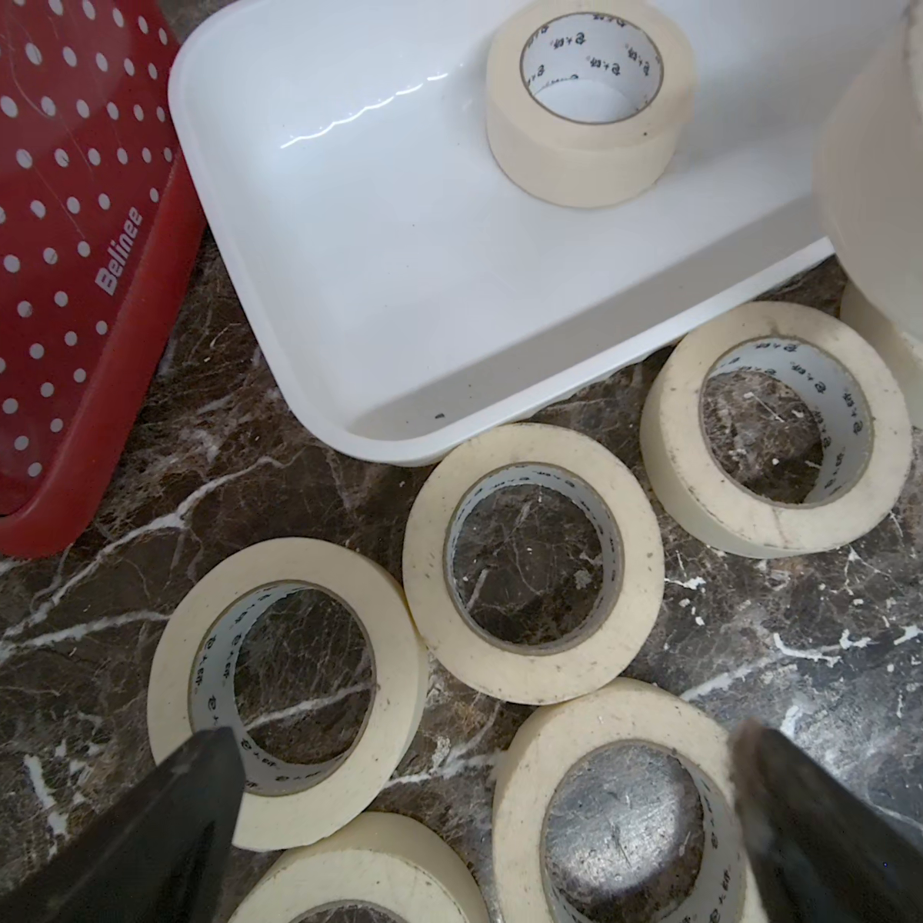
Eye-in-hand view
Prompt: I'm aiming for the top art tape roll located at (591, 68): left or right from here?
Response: right

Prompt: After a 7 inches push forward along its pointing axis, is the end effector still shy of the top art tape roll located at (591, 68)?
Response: yes

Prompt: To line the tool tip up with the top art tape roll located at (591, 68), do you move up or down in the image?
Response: up

